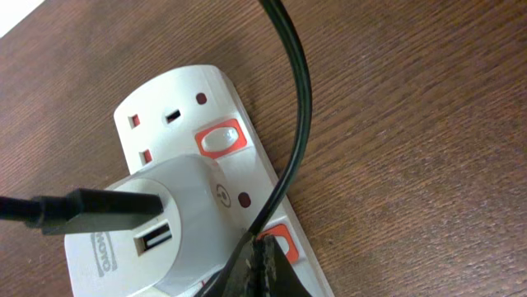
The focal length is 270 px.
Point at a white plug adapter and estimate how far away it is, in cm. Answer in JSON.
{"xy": [163, 255], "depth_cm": 8.9}
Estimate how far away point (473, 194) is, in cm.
11.3
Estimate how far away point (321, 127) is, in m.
0.137
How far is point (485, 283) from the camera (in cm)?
10.6
